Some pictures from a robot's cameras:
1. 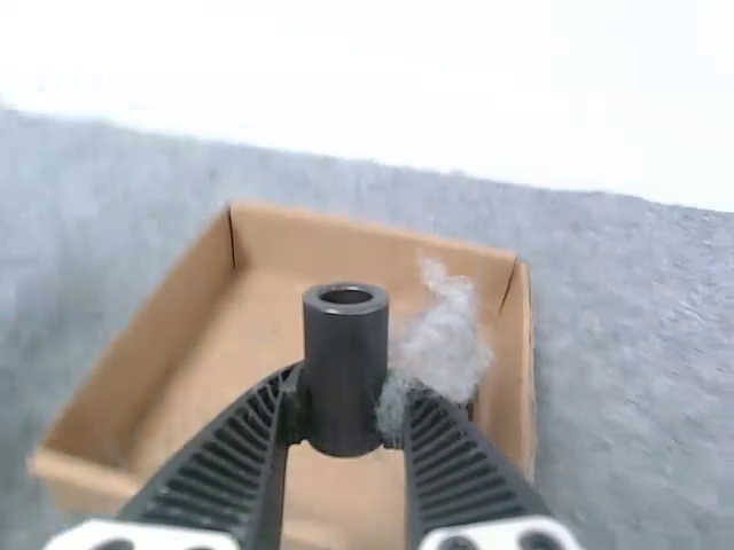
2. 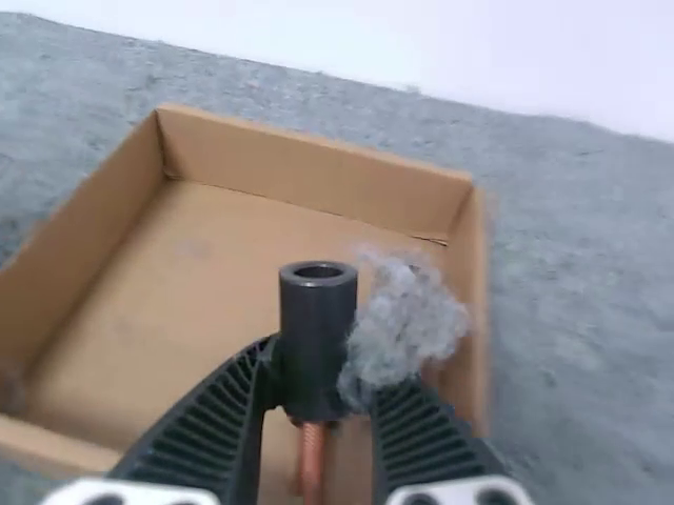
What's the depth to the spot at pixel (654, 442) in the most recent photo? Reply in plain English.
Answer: Its depth is about 0.216 m.
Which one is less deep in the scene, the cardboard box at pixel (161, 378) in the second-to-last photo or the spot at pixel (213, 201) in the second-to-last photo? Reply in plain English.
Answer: The cardboard box at pixel (161, 378) in the second-to-last photo, I think.
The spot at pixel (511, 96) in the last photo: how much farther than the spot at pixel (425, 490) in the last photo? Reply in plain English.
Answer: About 0.340 m further away.
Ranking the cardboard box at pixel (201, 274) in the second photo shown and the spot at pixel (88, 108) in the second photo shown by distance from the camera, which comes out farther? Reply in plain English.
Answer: The spot at pixel (88, 108) in the second photo shown is more distant.
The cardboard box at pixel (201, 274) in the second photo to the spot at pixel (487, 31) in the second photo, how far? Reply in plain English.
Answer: They're about 0.302 m apart.
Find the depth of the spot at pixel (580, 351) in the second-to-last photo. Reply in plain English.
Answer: Close to 0.301 m.
